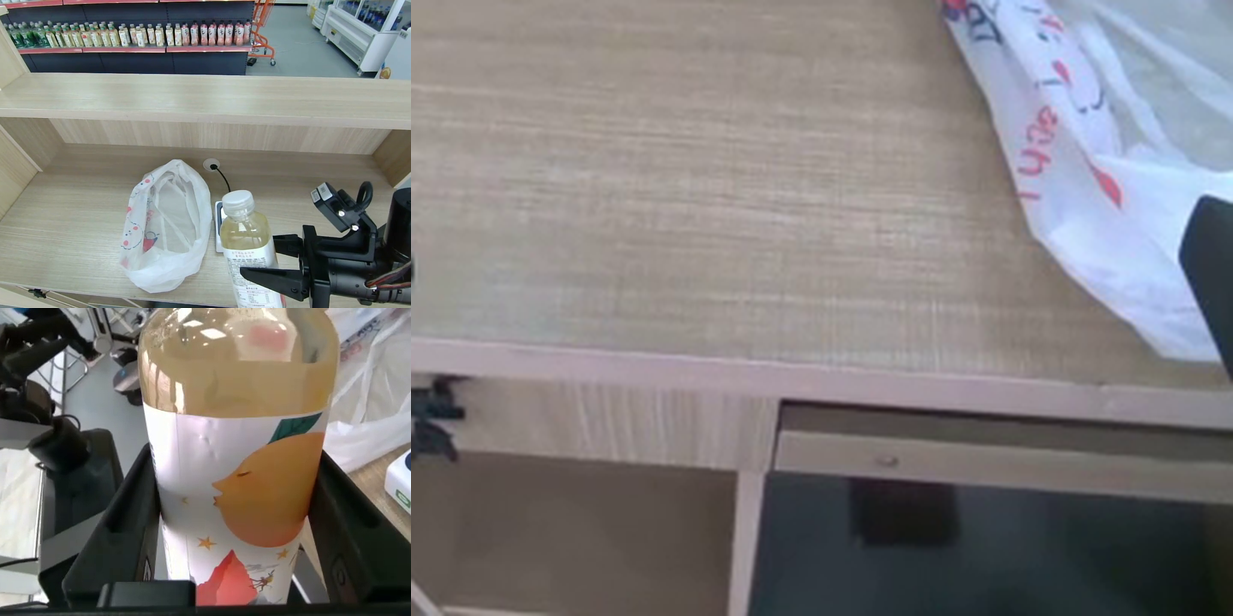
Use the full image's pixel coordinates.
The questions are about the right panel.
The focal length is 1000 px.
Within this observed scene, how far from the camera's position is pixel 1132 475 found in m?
0.505

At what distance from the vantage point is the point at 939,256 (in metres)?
0.419

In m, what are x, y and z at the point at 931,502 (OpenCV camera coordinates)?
(0.113, 0.210, 1.124)

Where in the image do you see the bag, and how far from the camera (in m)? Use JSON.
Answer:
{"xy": [1185, 23], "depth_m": 0.502}

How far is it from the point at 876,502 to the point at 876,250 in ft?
2.386

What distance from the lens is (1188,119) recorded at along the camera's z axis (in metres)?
0.471

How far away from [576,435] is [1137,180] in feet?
0.902

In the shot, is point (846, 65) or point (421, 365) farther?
point (846, 65)

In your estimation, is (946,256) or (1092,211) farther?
(946,256)

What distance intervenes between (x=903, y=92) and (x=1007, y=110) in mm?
63

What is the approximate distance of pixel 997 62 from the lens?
17.07 inches

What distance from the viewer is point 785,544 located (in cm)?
107.2

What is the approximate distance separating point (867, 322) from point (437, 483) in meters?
0.588

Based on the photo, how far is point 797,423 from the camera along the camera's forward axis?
475 mm

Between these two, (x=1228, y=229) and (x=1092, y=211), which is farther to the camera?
(x=1092, y=211)

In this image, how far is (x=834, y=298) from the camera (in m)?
0.401

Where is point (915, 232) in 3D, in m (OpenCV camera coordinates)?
(0.037, -0.031, 0.423)

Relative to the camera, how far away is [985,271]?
41.7cm
